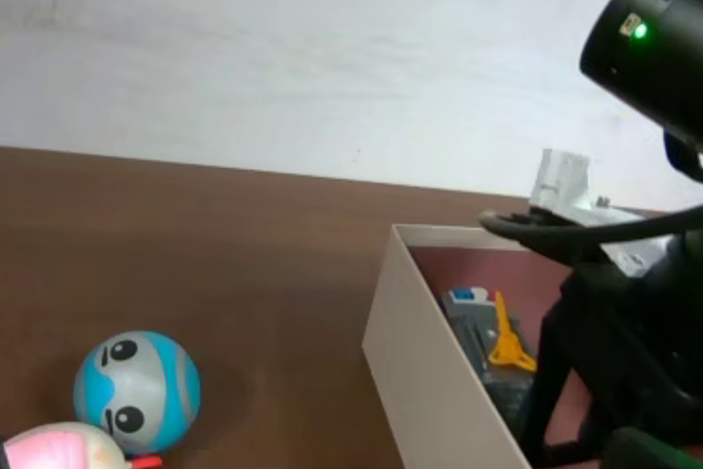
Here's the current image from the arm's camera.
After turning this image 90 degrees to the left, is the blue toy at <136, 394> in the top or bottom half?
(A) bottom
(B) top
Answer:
(A)
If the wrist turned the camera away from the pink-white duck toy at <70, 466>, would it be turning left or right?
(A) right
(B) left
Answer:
(A)
